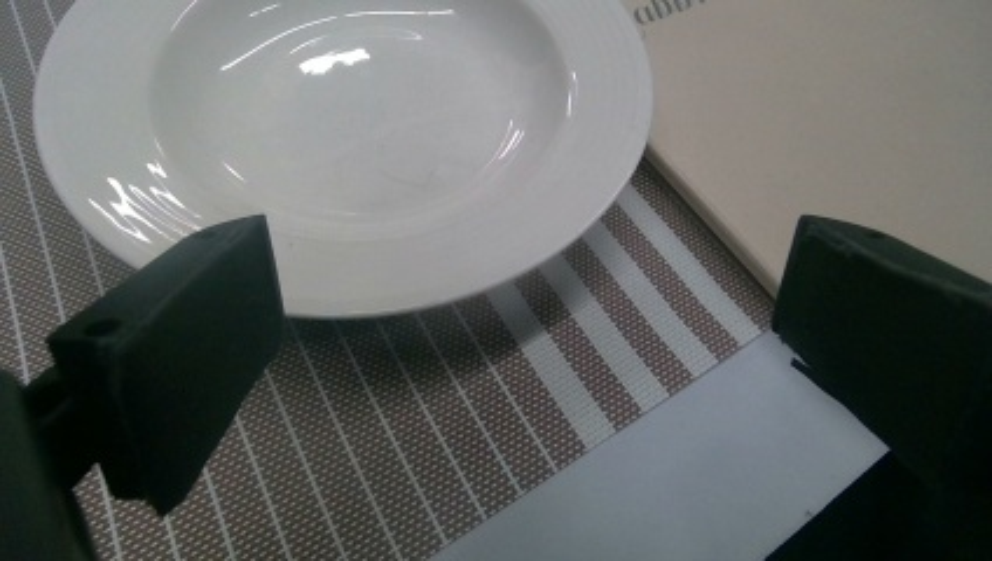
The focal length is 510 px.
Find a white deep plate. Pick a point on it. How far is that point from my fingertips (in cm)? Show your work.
Where the fingertips would meet: pixel (518, 258), depth ≈ 10.8 cm
White deep plate: pixel (352, 129), depth ≈ 20.5 cm
Ahead = object depth − fingertip depth = 20.5 − 10.8 = 9.7 cm
Right of the fingertips ≈ -6.3 cm
Down from the fingertips ≈ -5.6 cm
Total distance = √(ahead² + right² + down²) = √(9.7² + (-6.3)² + (-5.6)²) = 12.9 cm
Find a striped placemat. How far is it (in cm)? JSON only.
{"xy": [387, 431], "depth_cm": 15.4}
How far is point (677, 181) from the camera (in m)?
0.208
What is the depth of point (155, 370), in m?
0.060
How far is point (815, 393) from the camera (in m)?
0.174
